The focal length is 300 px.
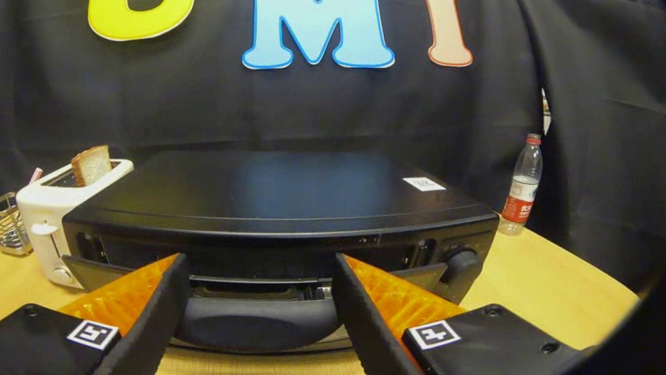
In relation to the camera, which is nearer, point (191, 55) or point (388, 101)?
point (191, 55)

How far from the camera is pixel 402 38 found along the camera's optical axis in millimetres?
649

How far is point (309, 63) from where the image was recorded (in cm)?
60.4

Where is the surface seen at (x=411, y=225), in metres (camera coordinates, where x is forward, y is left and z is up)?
(0.192, -0.052, -0.030)

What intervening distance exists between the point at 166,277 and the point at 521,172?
1.904ft

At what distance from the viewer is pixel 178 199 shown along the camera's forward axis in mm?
200

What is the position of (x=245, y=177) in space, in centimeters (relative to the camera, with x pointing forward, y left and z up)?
(26.5, 8.0, 0.9)

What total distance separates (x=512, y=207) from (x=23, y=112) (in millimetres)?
1133

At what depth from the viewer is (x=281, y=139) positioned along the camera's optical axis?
641 mm

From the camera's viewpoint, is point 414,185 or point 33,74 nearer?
point 414,185

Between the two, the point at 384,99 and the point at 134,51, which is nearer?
the point at 134,51

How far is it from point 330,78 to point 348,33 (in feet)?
0.458

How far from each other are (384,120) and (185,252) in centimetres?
61.7

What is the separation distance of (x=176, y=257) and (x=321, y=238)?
0.083m

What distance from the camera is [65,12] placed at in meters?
0.365

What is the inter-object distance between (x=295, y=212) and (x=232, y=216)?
0.043 m

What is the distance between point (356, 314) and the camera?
0.113m

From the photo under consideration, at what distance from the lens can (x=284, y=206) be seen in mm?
209

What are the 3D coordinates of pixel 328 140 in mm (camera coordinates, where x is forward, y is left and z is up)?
(670, 8, 121)

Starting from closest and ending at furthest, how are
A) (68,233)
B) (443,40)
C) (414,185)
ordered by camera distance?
(68,233), (414,185), (443,40)

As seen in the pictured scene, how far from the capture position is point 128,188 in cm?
20.7

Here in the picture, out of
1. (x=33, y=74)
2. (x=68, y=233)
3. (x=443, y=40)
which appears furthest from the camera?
(x=443, y=40)

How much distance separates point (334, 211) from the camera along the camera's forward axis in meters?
0.207
